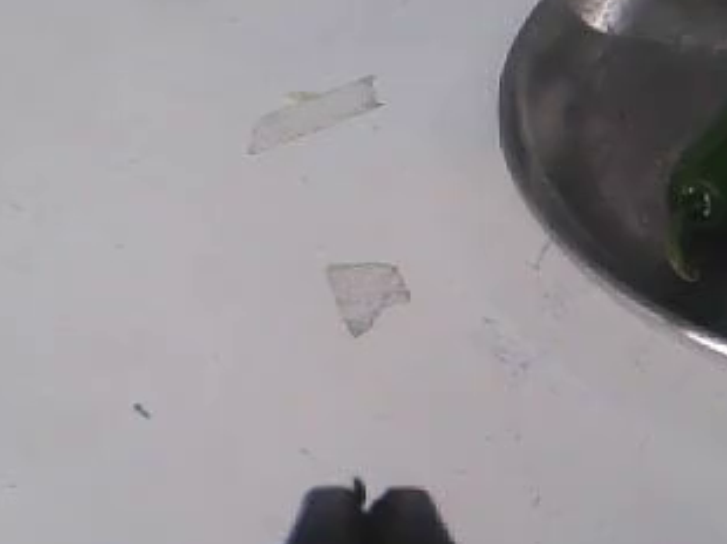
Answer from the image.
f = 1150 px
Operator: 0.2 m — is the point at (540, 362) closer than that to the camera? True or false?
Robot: false
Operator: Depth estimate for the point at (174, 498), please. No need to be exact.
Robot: about 29 cm
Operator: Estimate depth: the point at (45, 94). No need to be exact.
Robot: about 45 cm
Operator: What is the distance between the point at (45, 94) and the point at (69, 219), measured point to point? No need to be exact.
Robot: about 9 cm
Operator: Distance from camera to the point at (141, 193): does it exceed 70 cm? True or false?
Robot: false
